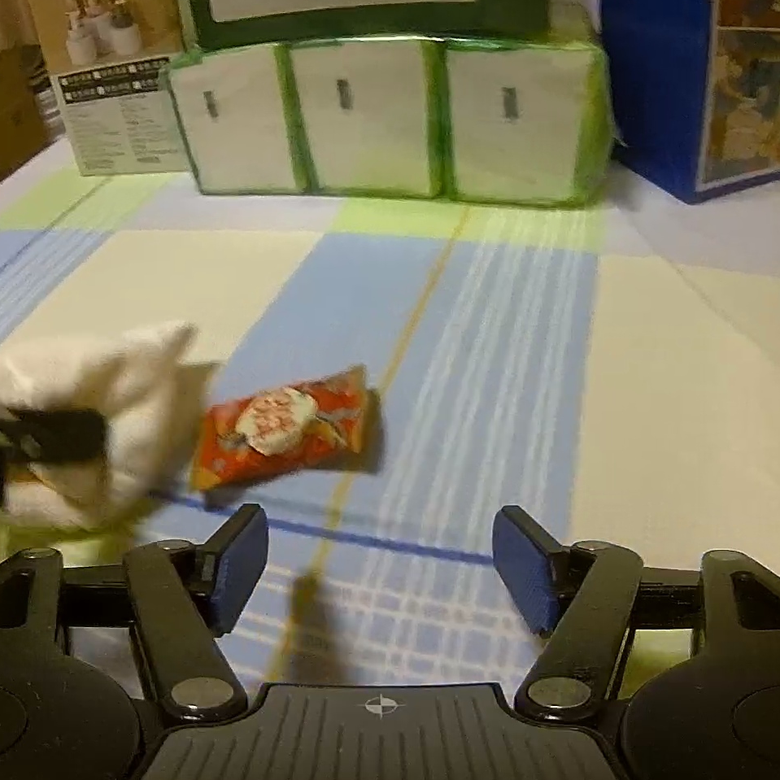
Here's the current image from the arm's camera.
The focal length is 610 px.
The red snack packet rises 1.9 cm from the tabletop.
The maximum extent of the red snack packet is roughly 6.3 cm.
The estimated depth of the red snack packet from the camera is 20.1 cm.
